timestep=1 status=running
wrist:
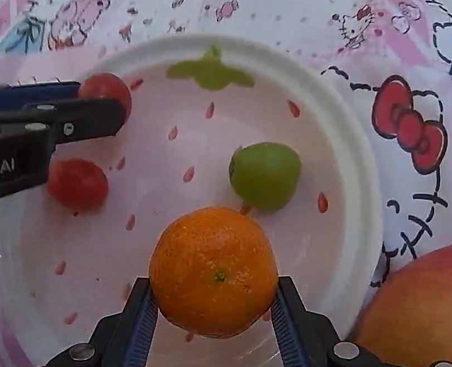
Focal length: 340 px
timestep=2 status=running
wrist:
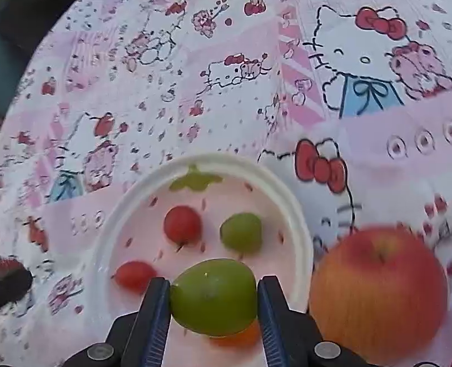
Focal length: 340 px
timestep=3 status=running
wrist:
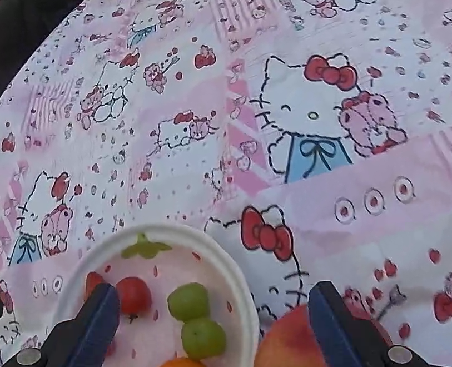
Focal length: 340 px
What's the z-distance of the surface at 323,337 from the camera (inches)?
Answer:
3.8
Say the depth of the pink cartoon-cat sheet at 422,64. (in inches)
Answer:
9.6
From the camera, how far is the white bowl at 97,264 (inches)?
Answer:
11.5
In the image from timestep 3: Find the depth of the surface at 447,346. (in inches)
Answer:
6.1
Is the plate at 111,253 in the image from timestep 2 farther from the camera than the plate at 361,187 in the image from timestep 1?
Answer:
yes
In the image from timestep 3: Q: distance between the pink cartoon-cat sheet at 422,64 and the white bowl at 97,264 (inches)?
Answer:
13.3
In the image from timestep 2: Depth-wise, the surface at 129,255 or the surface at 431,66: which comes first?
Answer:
surface at 431,66
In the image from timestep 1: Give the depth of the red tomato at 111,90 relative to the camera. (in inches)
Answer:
6.5
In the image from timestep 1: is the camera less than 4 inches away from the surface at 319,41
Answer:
no
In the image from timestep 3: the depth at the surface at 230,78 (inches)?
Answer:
13.4
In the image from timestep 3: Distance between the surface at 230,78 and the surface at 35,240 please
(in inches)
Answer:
10.9
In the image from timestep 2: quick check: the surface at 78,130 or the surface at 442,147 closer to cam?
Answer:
surface at 442,147
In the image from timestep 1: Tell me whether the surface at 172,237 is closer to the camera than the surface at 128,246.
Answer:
yes
